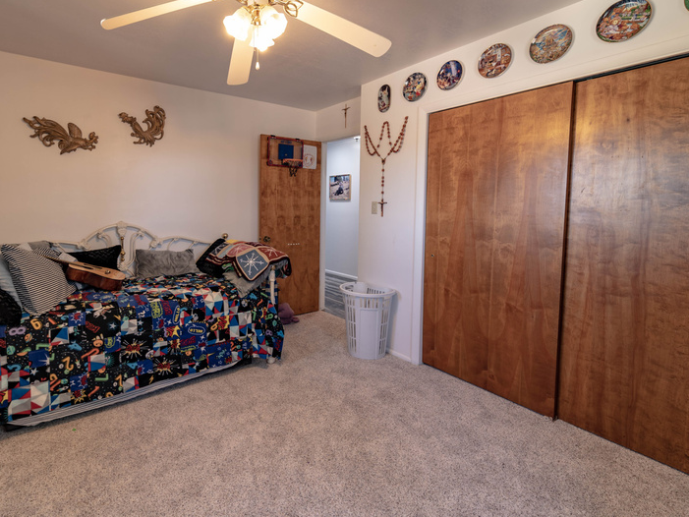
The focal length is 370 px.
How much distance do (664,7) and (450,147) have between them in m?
1.24

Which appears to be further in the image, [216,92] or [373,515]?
[216,92]

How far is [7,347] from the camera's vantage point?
1812 millimetres

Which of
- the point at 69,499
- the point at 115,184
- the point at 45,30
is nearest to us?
the point at 69,499

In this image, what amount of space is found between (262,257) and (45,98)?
2.16m

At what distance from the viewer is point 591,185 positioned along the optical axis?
7.69ft

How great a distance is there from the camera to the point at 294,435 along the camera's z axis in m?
2.17

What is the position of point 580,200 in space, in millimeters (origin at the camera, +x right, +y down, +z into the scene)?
(1332, -357, 2391)

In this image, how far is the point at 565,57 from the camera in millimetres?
2327

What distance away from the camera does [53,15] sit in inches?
74.5

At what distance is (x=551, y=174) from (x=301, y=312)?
2859mm

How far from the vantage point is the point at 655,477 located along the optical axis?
2.16 metres

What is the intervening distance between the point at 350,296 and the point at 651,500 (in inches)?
77.2

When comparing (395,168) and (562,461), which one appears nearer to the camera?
(562,461)

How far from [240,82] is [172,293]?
59.8 inches

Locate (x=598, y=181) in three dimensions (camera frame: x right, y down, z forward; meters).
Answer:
(1.39, -0.45, 2.32)

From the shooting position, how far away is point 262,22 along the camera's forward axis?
1468 millimetres

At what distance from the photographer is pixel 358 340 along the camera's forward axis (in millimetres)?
3257

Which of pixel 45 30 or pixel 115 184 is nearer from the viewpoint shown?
pixel 45 30

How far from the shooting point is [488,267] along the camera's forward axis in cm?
278

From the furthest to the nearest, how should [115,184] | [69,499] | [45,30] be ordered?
[115,184], [45,30], [69,499]

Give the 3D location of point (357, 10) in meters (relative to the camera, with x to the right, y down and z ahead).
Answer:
(0.06, -1.45, 2.10)

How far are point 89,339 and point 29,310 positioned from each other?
1.22ft
